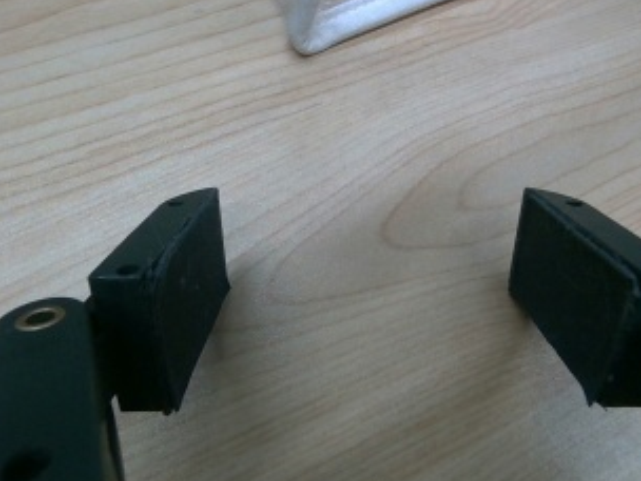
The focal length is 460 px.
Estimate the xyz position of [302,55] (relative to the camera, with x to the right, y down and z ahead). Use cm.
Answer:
(-0.5, -5.4, 13.5)

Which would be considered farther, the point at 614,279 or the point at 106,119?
the point at 106,119

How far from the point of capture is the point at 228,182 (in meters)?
0.12

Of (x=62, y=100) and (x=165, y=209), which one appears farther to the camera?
(x=62, y=100)

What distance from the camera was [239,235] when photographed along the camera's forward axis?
11.1 centimetres

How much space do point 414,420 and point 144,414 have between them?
0.179 feet

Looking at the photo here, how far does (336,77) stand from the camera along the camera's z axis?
0.13m

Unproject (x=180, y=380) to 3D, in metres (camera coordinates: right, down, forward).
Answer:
(-0.022, 0.022, 0.074)

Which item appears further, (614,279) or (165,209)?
(165,209)

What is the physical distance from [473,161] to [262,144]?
5.5cm

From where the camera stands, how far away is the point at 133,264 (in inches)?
2.63

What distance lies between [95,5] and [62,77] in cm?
3.0

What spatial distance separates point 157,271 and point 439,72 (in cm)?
10.1

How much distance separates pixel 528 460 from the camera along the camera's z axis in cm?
8.7

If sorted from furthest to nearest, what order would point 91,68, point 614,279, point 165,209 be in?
point 91,68, point 165,209, point 614,279

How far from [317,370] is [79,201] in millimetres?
72

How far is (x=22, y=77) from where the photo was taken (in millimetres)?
133

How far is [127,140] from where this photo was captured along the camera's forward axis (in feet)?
0.40

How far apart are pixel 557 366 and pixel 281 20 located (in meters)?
0.12

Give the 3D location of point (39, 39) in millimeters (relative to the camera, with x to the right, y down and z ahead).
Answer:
(-84, -60, 140)

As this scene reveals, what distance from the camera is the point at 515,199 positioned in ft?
0.37

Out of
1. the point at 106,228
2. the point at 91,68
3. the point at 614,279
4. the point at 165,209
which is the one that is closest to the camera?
the point at 614,279

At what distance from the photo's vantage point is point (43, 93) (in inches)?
5.15
